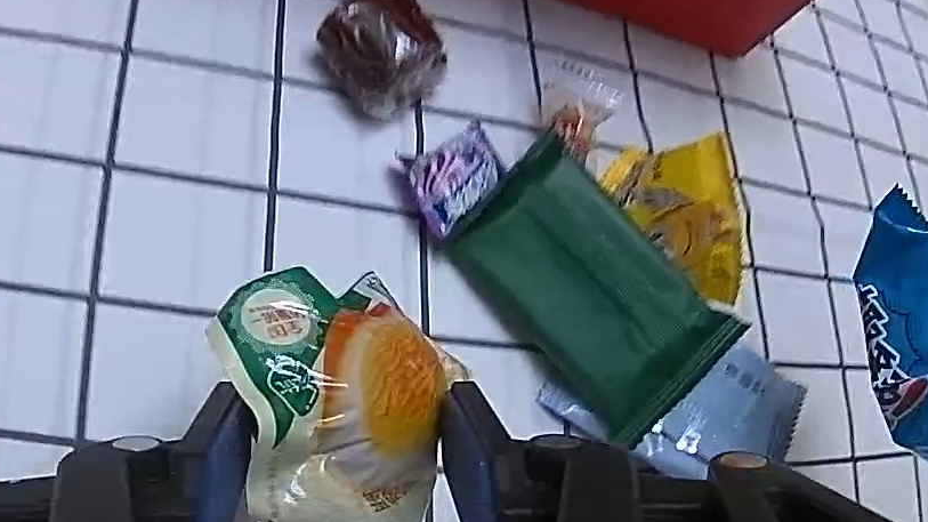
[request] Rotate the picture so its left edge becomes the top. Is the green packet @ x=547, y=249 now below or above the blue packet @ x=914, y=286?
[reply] above
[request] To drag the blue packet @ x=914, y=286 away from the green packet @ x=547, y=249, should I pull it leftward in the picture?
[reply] no
